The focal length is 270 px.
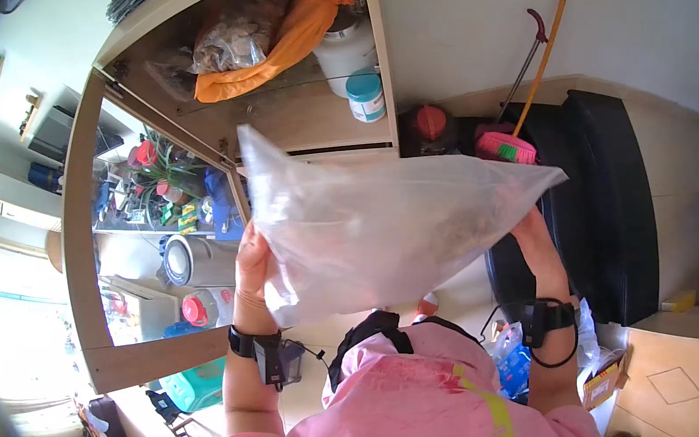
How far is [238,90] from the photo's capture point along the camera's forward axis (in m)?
0.50

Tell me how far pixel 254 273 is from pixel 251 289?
0.04 metres

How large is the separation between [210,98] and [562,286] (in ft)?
2.50

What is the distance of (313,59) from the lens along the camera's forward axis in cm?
83.4

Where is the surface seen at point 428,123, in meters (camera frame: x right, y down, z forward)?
(0.344, -0.418, 1.111)

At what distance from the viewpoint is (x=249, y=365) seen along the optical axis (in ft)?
1.07

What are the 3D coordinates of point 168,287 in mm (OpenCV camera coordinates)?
(-1517, 593, 1853)

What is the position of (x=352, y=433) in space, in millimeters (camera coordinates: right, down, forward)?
(-1, 209, 203)

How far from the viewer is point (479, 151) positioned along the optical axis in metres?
1.29

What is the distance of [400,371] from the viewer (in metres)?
0.35

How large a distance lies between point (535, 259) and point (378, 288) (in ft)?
0.82

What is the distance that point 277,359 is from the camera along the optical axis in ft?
0.97

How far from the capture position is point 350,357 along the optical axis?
510 mm

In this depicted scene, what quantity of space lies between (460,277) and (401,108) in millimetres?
974

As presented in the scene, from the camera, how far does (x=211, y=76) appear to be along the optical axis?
1.569 ft

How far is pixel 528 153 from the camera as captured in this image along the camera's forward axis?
125.6cm

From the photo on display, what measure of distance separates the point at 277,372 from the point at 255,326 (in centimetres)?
6.7
